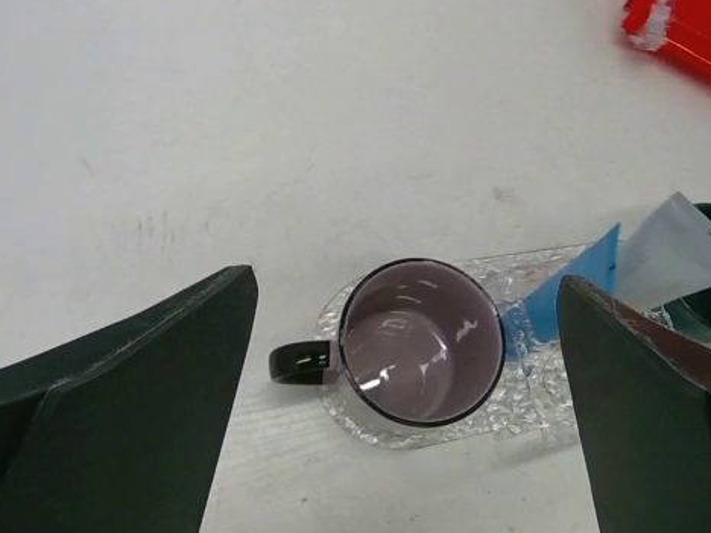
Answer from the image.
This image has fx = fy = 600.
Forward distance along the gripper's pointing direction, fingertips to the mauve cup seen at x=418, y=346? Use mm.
100
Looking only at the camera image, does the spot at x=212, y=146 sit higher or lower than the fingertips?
higher
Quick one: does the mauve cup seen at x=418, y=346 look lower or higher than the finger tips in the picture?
lower
